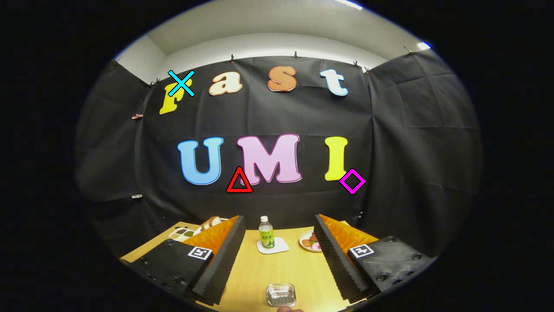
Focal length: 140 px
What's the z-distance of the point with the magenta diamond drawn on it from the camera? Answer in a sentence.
The depth is 907 millimetres.
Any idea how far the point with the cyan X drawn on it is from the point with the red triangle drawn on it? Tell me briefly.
Around 1006 millimetres, point to point.
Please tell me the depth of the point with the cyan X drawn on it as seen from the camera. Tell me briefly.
About 749 millimetres from the camera.
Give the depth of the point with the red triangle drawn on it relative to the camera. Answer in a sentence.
I'd say 836 millimetres.
